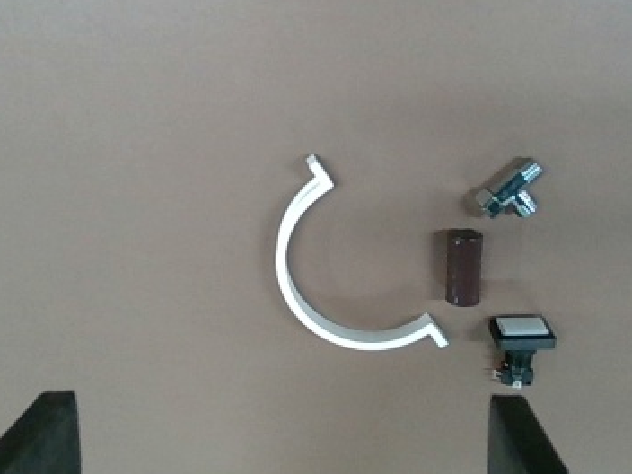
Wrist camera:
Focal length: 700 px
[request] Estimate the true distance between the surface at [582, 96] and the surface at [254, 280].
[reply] Around 318 millimetres.
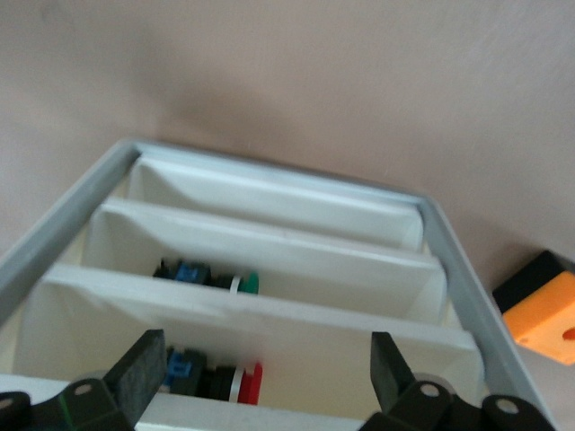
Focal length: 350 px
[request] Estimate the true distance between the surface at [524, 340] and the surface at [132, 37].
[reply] Around 437 millimetres.
